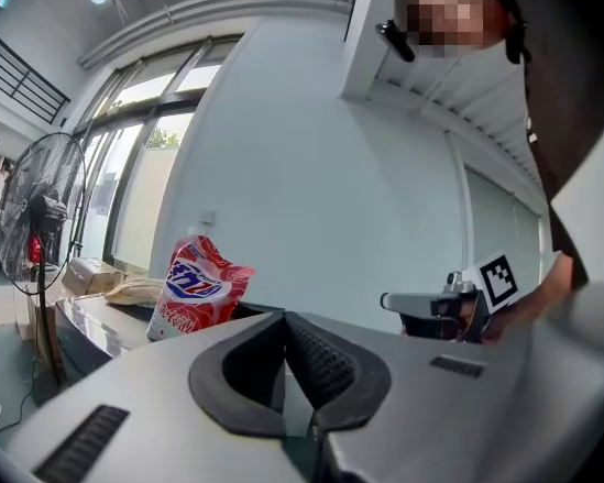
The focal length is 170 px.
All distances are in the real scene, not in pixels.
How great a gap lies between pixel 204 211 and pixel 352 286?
1044 millimetres

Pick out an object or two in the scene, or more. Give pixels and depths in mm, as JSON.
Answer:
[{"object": "bag", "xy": [197, 287], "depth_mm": 292}]

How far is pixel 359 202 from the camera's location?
104.9 centimetres

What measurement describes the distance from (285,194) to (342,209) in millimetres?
372

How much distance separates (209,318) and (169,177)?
118.3 centimetres

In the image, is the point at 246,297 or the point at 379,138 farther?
the point at 379,138

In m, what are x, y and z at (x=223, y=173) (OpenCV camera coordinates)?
(-0.512, -0.455, 0.975)

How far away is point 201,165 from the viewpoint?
96.6 centimetres

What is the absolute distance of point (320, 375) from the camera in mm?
75

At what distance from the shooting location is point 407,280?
1044 millimetres

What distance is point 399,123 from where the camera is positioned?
3.872 ft

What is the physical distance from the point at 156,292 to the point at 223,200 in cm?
73.4

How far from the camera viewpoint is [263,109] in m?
1.05

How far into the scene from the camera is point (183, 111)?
1.37 meters

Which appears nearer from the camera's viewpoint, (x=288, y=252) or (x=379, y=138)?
(x=288, y=252)

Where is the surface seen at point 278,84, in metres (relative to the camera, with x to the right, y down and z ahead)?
(-0.167, -1.365, 1.093)

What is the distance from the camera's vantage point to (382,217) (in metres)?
1.06

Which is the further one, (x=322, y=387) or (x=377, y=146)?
(x=377, y=146)
